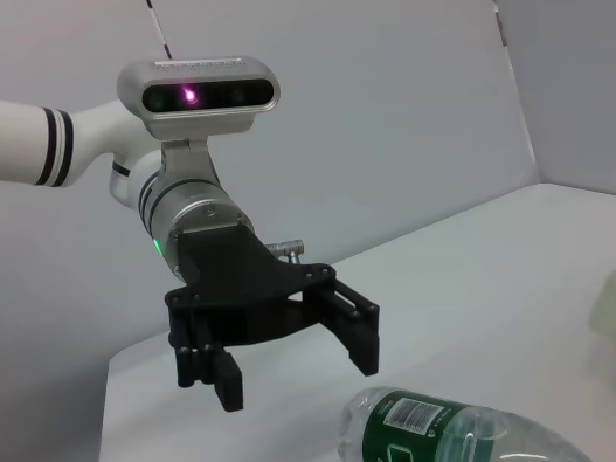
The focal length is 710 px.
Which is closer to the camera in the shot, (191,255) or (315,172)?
(191,255)

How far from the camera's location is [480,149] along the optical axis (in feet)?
3.020

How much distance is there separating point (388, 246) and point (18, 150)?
20.61 inches

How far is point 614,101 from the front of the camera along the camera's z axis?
2.421 feet

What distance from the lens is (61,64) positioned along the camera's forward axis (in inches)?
30.72

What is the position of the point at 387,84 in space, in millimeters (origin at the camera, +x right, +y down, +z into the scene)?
(98, -180, 874)

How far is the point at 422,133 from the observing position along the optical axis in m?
0.899

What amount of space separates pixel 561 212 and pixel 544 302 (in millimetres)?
234

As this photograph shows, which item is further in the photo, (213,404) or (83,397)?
(83,397)

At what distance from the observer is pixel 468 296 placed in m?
0.670

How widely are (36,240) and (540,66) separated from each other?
0.617 m

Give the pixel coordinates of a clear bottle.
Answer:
(476,459)

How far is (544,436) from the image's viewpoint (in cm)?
34.6

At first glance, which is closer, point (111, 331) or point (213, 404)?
point (213, 404)

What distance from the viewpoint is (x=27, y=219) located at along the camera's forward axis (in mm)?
805

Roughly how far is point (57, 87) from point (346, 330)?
55.0cm

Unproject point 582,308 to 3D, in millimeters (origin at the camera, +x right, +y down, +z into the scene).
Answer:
(222, 63, 572)

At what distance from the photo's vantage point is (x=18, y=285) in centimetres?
81.5
